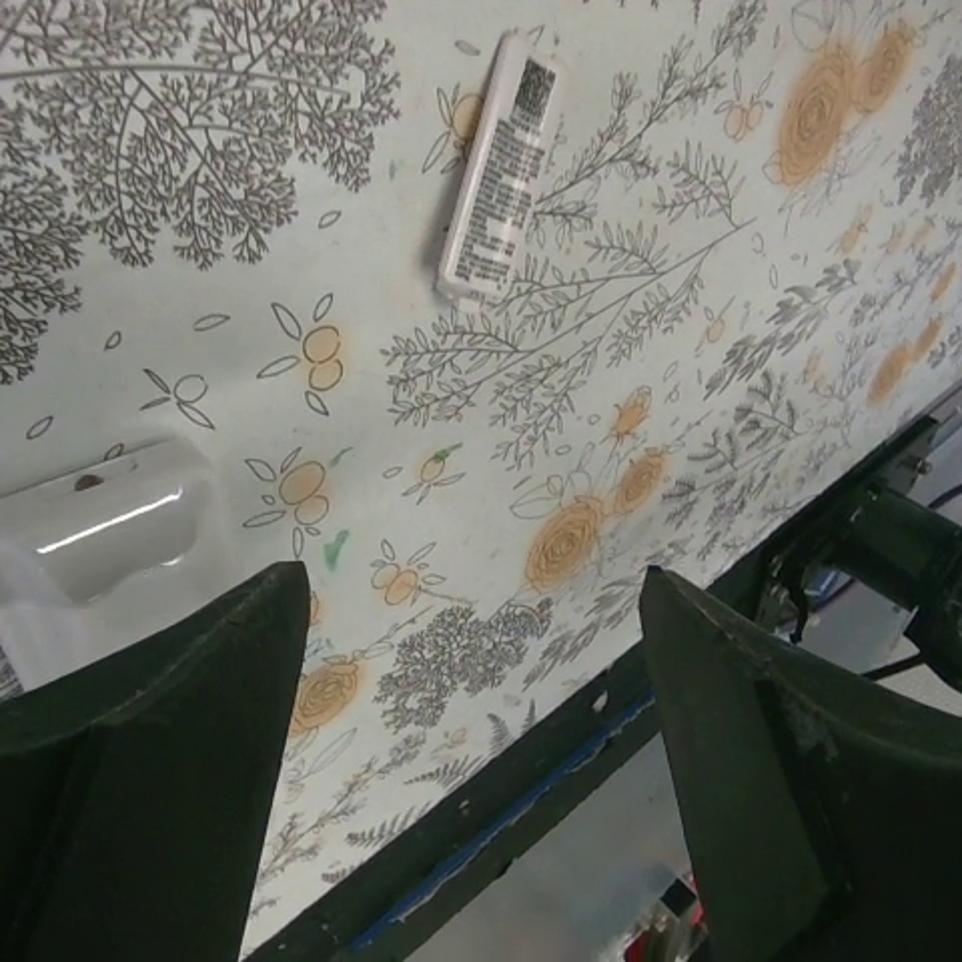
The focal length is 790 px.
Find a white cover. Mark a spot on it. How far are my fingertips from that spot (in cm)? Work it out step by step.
Where the fingertips would meet: at (474, 583), depth ≈ 14.9 cm
White cover: at (498, 171), depth ≈ 18.2 cm
Ahead = object depth - fingertip depth = 18.2 - 14.9 = 3.3 cm
Right of the fingertips ≈ 0.5 cm
Down from the fingertips ≈ -9.1 cm
Distance = sqrt(ahead^2 + right^2 + down^2) = sqrt(3.3^2 + 0.5^2 + (-9.1)^2) = 9.7 cm
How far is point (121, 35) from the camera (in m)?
0.124
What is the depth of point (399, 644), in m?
0.259
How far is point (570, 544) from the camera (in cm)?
30.0
